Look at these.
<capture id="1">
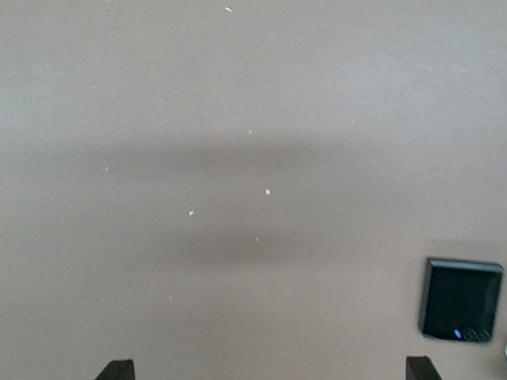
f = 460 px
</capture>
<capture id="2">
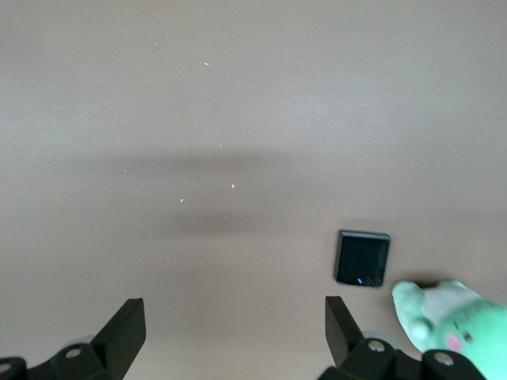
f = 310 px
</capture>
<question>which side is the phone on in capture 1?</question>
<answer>right</answer>
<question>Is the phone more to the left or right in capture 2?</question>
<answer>right</answer>
